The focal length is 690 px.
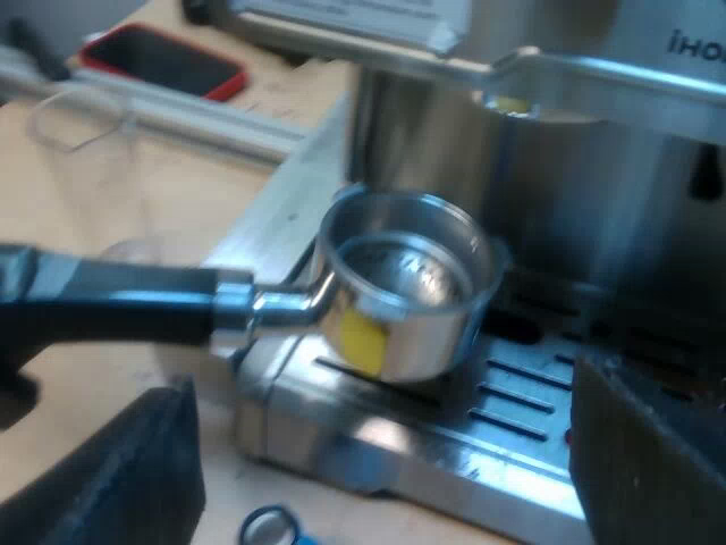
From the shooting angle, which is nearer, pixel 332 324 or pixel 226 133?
pixel 332 324

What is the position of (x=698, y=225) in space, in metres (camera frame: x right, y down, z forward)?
(0.155, -0.028, 0.332)

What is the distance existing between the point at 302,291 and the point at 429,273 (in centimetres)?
5.4

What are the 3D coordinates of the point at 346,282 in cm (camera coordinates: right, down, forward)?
(-0.8, -0.1, 21.6)

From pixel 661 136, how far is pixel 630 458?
253 mm

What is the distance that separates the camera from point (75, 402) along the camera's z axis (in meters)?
0.381

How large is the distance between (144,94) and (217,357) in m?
0.279

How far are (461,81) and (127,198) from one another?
0.254 metres

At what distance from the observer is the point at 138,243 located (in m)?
0.422

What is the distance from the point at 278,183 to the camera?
1.435 ft

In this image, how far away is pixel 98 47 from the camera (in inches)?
23.75

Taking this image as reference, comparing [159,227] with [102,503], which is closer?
[102,503]

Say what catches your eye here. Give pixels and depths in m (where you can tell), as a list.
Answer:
- coffee machine (590, 182): 0.337 m
- holder (403, 290)
- drip tray (511, 414): 0.322 m

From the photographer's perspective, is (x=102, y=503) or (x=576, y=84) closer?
(x=102, y=503)

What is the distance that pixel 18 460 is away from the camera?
355 millimetres

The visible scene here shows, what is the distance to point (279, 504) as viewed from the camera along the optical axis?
345 mm

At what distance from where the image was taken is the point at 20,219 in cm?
48.0

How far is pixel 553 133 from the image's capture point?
32.7 cm
